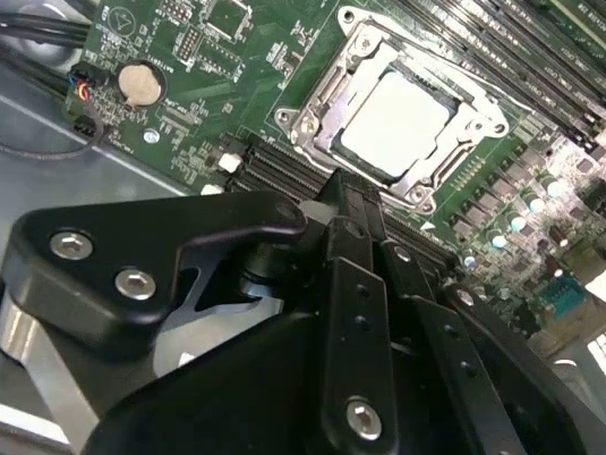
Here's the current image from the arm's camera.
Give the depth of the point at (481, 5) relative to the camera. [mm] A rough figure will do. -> 194
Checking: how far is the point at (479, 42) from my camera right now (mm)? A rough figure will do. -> 203
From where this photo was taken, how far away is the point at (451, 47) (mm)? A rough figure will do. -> 205
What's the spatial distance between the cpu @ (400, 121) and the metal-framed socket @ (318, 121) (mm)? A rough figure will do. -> 40
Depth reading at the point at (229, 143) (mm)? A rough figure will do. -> 236
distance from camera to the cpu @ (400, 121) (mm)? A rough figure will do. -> 219
